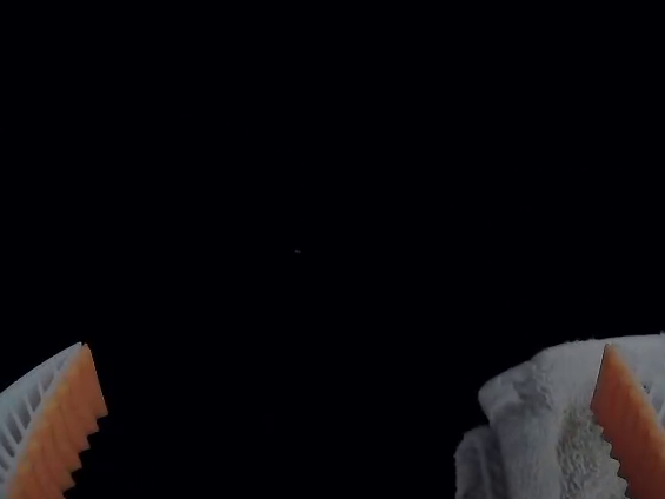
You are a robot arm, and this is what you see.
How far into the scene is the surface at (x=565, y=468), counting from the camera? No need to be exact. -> 17cm
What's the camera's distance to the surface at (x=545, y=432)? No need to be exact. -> 17cm
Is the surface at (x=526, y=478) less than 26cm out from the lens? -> yep
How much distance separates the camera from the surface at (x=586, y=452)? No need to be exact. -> 17cm
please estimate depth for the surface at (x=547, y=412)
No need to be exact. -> 17cm
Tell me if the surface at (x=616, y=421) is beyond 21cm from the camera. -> nope
